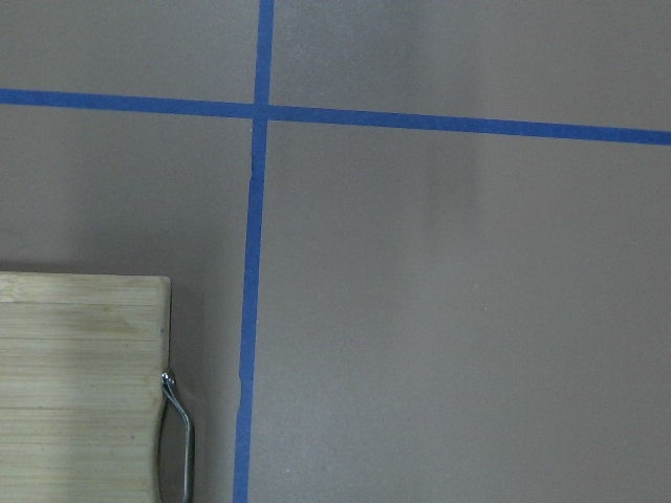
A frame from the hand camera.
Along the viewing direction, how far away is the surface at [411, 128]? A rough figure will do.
approx. 34 centimeters
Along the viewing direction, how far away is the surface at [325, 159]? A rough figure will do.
approx. 34 centimeters
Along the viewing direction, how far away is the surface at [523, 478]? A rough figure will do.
approx. 35 centimeters
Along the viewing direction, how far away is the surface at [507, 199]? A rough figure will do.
approx. 35 centimeters
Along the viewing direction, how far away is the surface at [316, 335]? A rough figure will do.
approx. 34 centimeters
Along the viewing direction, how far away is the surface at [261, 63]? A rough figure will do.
approx. 34 centimeters
